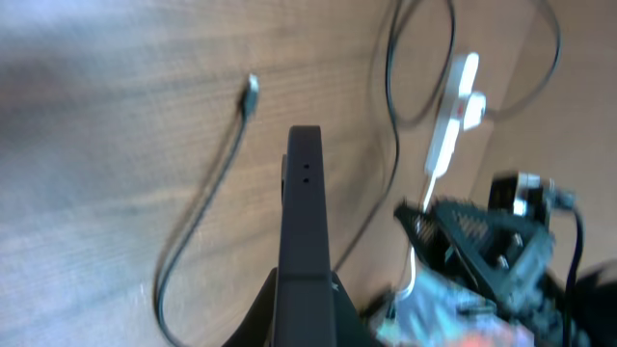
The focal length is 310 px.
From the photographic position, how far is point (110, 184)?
0.674 feet

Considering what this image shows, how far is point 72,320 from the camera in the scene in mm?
221

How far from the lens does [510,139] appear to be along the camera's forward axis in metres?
0.831

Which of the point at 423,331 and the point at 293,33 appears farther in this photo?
the point at 423,331

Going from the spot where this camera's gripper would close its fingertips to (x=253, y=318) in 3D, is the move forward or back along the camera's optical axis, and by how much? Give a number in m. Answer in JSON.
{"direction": "back", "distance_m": 0.031}

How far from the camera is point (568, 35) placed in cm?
71.5

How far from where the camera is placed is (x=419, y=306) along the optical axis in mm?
1133

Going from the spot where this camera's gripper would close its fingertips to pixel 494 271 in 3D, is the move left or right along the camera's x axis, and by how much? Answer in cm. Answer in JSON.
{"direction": "right", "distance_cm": 14.2}

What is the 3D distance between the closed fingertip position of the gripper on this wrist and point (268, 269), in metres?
0.282

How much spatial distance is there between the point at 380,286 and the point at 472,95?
411mm

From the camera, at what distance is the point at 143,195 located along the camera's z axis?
8.81 inches

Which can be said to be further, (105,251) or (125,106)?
(105,251)

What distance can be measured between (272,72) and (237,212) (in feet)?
0.429

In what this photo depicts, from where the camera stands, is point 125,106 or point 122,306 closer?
point 125,106

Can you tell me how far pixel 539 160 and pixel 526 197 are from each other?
2.043ft

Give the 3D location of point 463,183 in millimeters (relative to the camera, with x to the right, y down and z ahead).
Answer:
(407, 25, 827)

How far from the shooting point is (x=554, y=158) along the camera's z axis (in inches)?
30.25

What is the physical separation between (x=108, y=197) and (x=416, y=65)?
1.310ft

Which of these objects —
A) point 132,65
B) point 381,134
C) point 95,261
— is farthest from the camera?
point 381,134

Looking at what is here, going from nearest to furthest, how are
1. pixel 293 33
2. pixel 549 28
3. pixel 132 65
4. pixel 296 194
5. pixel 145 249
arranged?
pixel 296 194, pixel 132 65, pixel 145 249, pixel 293 33, pixel 549 28

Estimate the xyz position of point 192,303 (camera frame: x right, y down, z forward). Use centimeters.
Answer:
(-11.2, 12.3, 29.7)

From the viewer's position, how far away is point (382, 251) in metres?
0.590

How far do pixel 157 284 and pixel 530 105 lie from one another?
0.907 meters

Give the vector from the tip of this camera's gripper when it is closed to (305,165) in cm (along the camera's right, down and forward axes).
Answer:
(-0.1, -3.7, 1.3)

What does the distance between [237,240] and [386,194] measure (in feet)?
0.928

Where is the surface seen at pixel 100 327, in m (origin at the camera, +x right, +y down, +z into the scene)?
(-0.161, 0.118, 0.238)

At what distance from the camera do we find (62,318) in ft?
0.706
